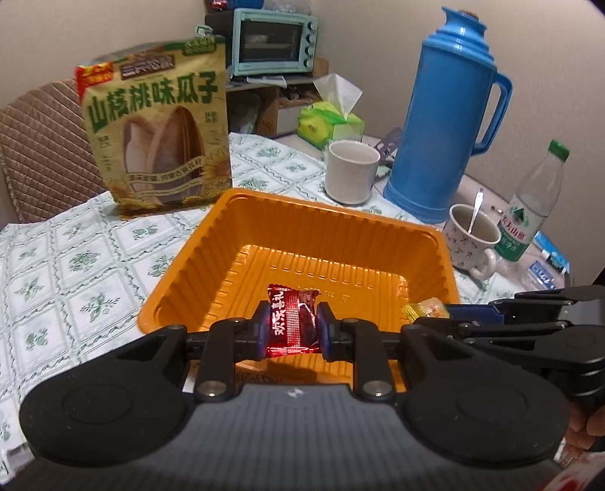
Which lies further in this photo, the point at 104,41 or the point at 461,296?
the point at 104,41

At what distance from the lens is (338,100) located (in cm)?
57.3

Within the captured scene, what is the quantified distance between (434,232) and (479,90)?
230 millimetres

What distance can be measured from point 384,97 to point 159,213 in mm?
1051

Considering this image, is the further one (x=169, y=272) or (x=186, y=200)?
(x=186, y=200)

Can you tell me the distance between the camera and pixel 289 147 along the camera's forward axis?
63.1 cm

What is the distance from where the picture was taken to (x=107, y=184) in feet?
1.101

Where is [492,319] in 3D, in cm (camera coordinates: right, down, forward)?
(14.4, 5.9, 16.3)

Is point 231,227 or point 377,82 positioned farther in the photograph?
point 377,82

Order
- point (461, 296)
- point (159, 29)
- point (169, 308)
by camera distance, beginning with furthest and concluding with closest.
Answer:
1. point (159, 29)
2. point (461, 296)
3. point (169, 308)

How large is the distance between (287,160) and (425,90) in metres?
0.304

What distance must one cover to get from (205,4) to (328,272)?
1.333 metres

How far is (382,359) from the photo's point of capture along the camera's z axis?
0.074 m

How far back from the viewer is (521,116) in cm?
62.4

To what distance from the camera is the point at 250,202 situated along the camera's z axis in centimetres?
33.9

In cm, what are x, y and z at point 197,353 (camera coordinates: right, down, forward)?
(-3.5, 4.1, 9.2)

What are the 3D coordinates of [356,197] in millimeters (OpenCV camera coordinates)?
(98, -67, 444)

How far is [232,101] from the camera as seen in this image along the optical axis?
122.5 cm

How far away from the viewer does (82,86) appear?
0.751 feet

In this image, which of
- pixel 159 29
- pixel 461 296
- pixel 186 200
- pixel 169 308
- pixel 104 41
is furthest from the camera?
pixel 159 29

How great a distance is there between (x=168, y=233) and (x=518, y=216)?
0.496 m

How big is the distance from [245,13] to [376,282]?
3.538 ft

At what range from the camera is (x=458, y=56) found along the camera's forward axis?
0.915 ft
